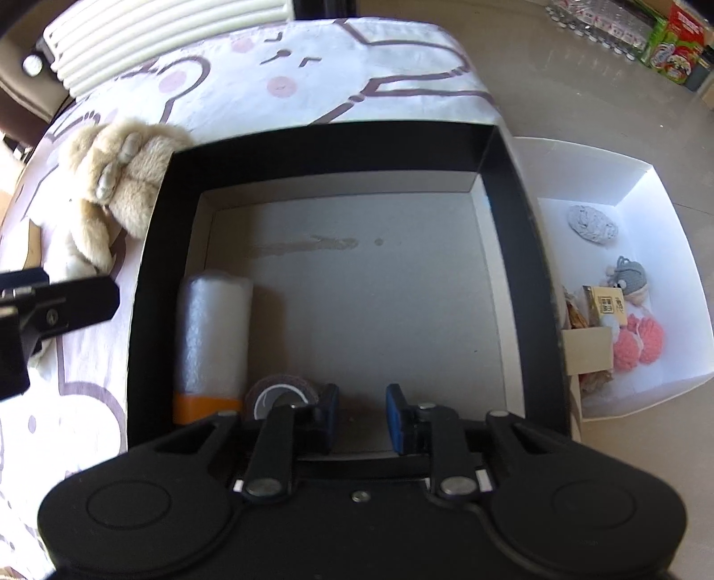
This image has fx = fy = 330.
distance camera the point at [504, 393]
Approximately 18.6 cm.
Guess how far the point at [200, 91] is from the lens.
Approximately 28.7 cm.
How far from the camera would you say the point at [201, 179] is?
Approximately 19.1 cm.
